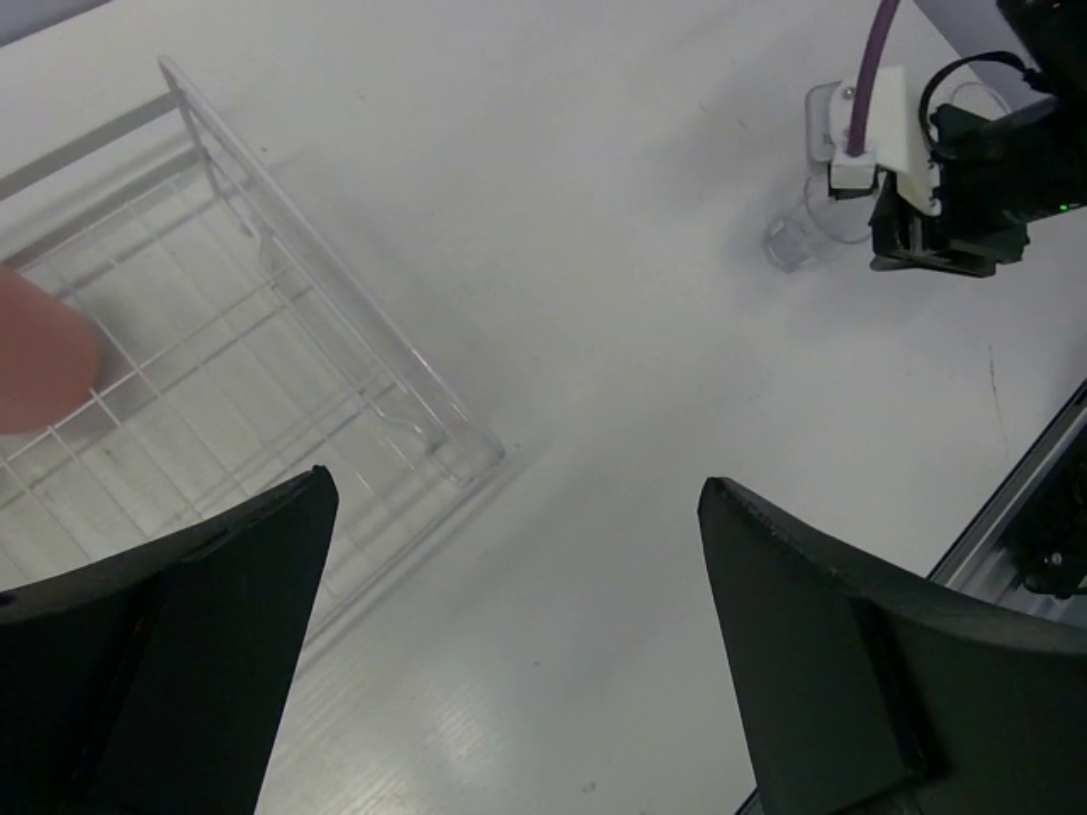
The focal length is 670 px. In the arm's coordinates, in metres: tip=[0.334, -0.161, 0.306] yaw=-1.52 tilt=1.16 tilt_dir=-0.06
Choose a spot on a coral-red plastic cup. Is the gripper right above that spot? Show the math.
Coral-red plastic cup: pixel (46, 343)
Where the gripper would land: (426, 555)
Gap right in the image ≈ -0.192 m
Gap up in the image ≈ 0.090 m
Image right, in the arm's axes = (cos(yaw), sin(yaw)) = (cos(-1.52), sin(-1.52)) = (0.051, -0.999)
Image up, in the arm's axes = (-sin(yaw), cos(yaw)) = (0.999, 0.051)
Move = gap right × image right + gap up × image up = -0.192 × (0.051, -0.999) + 0.090 × (0.999, 0.051) = (0.080, 0.196) m
Goal = tip + move = (0.334, -0.161) + (0.080, 0.196) = (0.414, 0.035) m
Distance to move = √(0.080² + 0.196²) = 0.212 m
Lined up (within 0.02 m)? 0.212 ≥ 0.02, so no
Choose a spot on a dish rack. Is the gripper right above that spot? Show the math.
Dish rack: pixel (255, 365)
Where the gripper would land: (426, 555)
Gap right in the image ≈ -0.116 m
Gap up in the image ≈ 0.117 m
Image right, in the arm's axes = (cos(yaw), sin(yaw)) = (cos(-1.52), sin(-1.52)) = (0.051, -0.999)
Image up, in the arm's axes = (-sin(yaw), cos(yaw)) = (0.999, 0.051)
Move = gap right × image right + gap up × image up = -0.116 × (0.051, -0.999) + 0.117 × (0.999, 0.051) = (0.111, 0.122) m
Goal = tip + move = (0.334, -0.161) + (0.111, 0.122) = (0.445, -0.039) m
Distance to move = √(0.111² + 0.122²) = 0.165 m
Lined up (within 0.02 m)? 0.165 ≥ 0.02, so no
